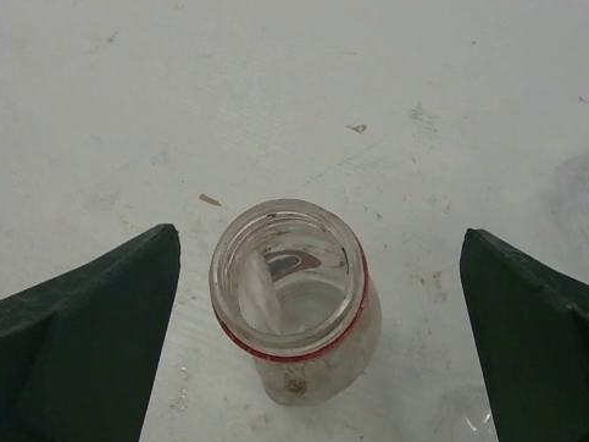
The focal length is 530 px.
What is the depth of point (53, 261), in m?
0.26
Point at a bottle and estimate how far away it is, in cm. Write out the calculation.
Position in the image: (296, 304)
Endpoints: (234, 342), (362, 253)
Span in the image = sqrt((362 - 234)**2 + (342 - 253)**2) = 156 px
True span ~ 3.8 cm
Distance from the camera = focal length * true span / span in the image = 530 * 3.8 / 156 = 12.9 cm
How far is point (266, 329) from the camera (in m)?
0.13
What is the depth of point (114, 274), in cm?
10.5
